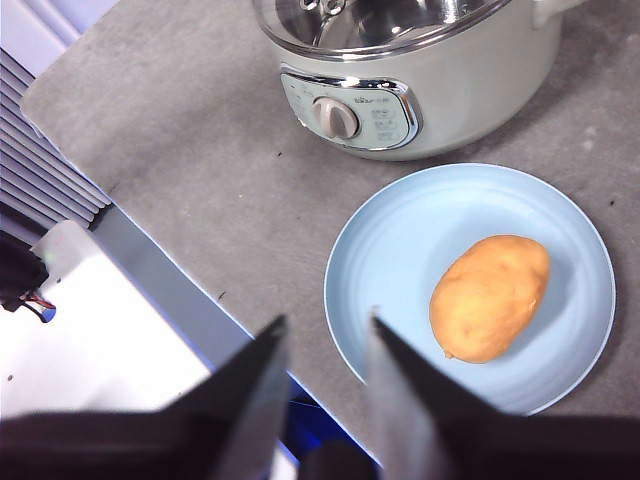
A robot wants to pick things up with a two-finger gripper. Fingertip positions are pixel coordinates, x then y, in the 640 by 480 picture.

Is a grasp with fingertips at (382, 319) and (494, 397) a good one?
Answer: No

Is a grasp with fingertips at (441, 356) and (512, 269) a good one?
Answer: No

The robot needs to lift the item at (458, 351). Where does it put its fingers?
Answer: [[439, 265], [541, 339]]

